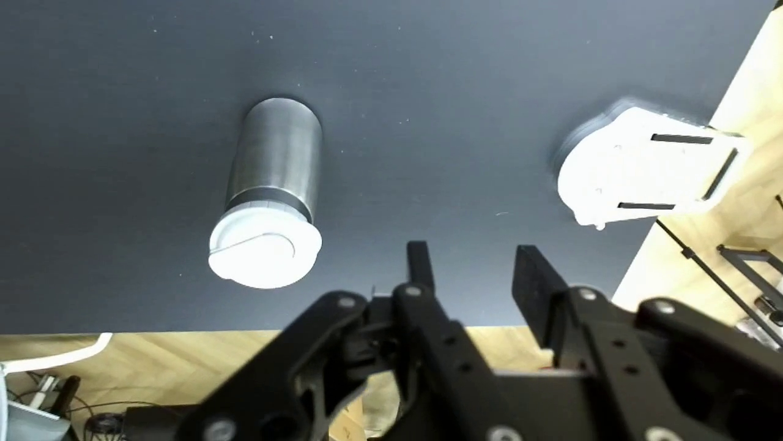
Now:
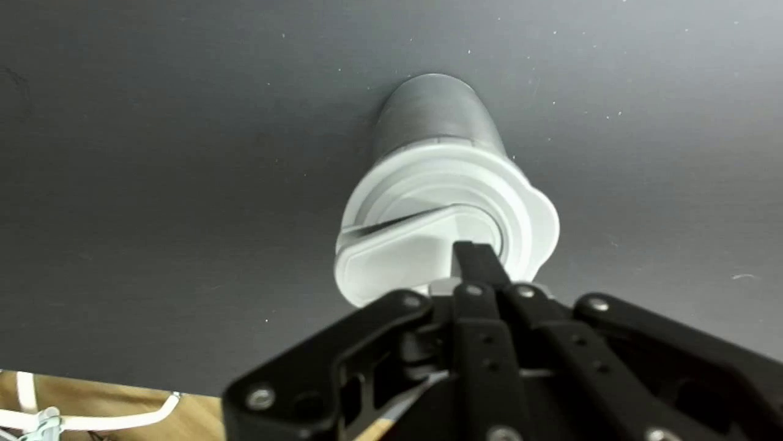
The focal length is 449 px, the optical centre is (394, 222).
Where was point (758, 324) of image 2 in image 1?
[518, 240]
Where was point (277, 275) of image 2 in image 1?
[183, 243]
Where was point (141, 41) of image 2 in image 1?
[37, 84]
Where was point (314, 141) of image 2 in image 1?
[195, 149]
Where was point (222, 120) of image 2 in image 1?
[118, 138]
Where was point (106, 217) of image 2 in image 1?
[31, 213]
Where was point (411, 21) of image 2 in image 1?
[254, 64]
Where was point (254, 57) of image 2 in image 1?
[136, 92]
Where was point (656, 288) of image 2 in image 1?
[451, 225]
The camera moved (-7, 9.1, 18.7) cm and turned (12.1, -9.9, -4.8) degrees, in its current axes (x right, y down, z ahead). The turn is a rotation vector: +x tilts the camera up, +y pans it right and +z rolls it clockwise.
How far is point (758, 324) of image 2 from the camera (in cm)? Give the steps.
In image 1: (518, 240)
Lens distortion: small
Corrected for the turn = (518, 240) rotated by (-12.1, 9.9, 4.8) degrees = (607, 357)
Shift in x = 607 - 758 = -151 px
Pixels from centre = 607 - 394 = 213 px
Depth = (focal length * move right - pixels from centre * move ahead) / shift = (449 * (-7) - 213 * 18.7) / (-151) = (-3143 - 3983.1) / (-151) = -7126.1 / (-151) = 47.2 cm
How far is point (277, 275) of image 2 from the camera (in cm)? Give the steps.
In image 1: (183, 243)
Lens distortion: small
Corrected for the turn = (183, 243) rotated by (-12.1, 9.9, 4.8) degrees = (262, 322)
Shift in y = 322 - 275 = 47 px
Pixels from centre = 322 - 222 = 100 px
Depth = (focal length * move down - pixels from centre * move ahead) / shift = (449 * 9.1 - 100 * 18.7) / 47 = (4085.9 - 1870) / 47 = 2215.9 / 47 = 47.1 cm
